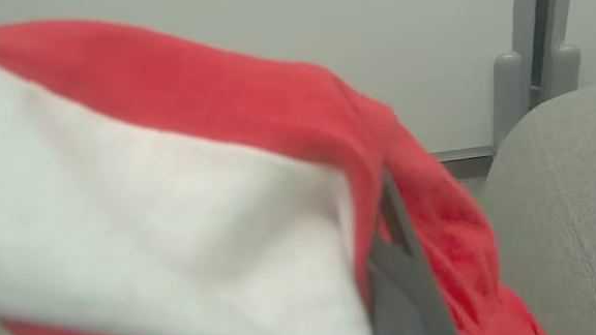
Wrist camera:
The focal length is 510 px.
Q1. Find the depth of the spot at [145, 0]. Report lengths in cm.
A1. 67.8 centimeters

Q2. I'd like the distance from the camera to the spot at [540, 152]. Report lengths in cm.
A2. 37.3 centimeters

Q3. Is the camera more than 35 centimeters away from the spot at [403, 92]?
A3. Yes

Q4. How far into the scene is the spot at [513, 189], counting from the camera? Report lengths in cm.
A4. 38.7 centimeters

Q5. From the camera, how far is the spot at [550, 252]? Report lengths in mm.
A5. 313 millimeters

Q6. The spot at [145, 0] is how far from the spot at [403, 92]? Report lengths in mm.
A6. 373 millimeters

